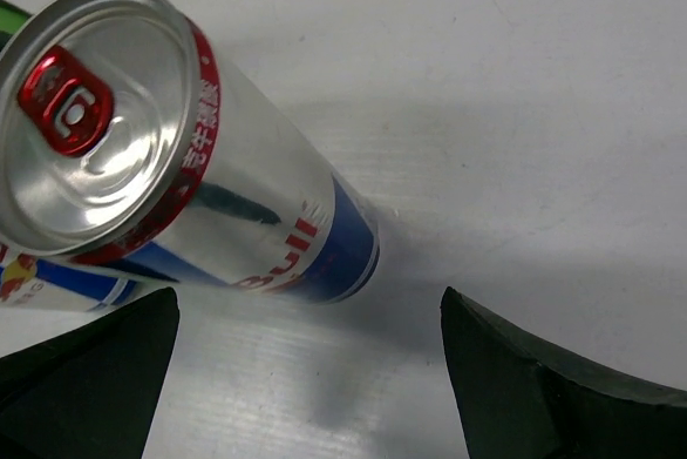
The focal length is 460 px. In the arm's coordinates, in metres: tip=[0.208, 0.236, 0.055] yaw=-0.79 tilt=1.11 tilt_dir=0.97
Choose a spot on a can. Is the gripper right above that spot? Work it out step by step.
Can: pixel (128, 149)
Spot straight below the gripper: (307, 303)
Gap right in the image ~ 0.003 m
Gap up in the image ~ 0.019 m
Image right, in the arm's axes = (cos(yaw), sin(yaw)) = (cos(-0.79), sin(-0.79)) = (0.704, -0.710)
Image up, in the arm's axes = (-sin(yaw), cos(yaw)) = (0.710, 0.704)
Move = gap right * image right + gap up * image up = 0.003 * (0.704, -0.710) + 0.019 * (0.710, 0.704) = (0.016, 0.011) m
Goal = tip + move = (0.208, 0.236) + (0.016, 0.011) = (0.224, 0.247) m
Length of the move = sqrt(0.016**2 + 0.011**2) = 0.019 m
Lined up (within 0.02 m)? 0.019 < 0.02, so yes
